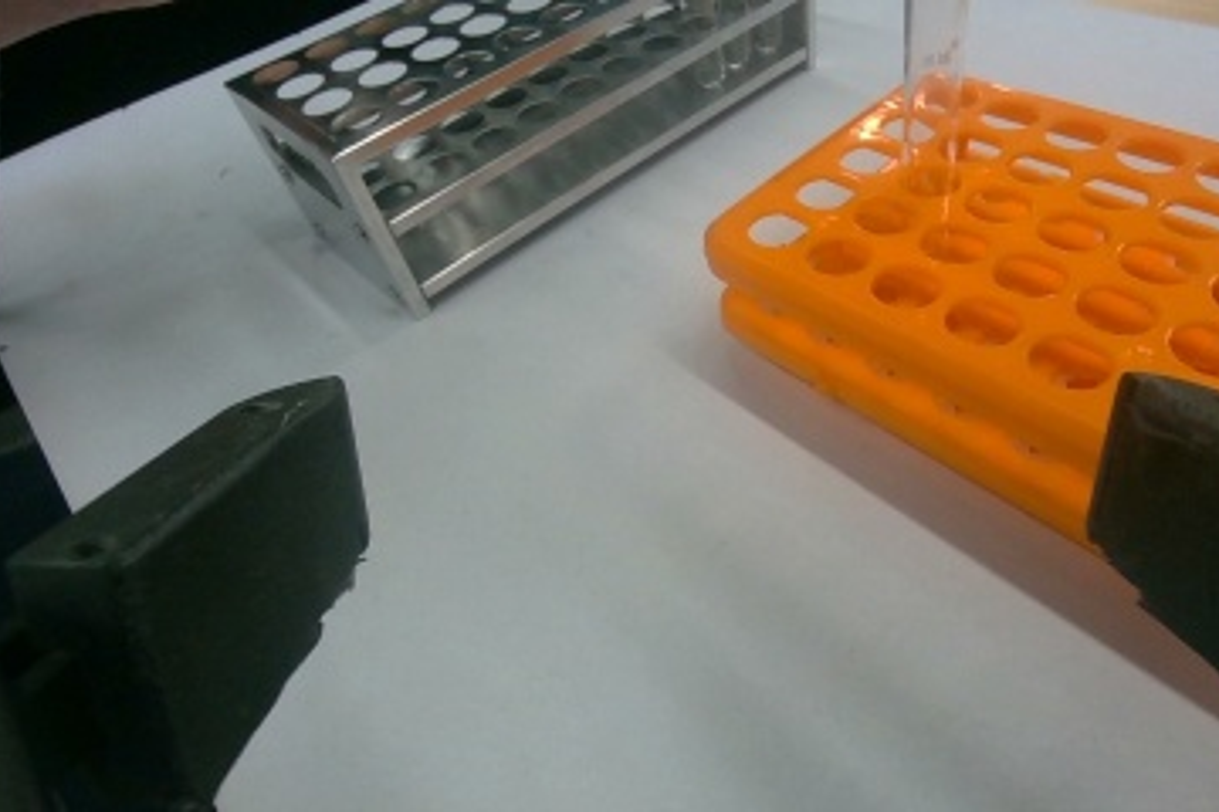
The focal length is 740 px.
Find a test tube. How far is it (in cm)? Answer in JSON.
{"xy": [939, 52], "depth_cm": 18.5}
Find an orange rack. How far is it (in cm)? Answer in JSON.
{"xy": [1129, 245], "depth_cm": 19.2}
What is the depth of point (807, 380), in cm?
22.5
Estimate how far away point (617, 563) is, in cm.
20.8
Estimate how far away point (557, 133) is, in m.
0.294
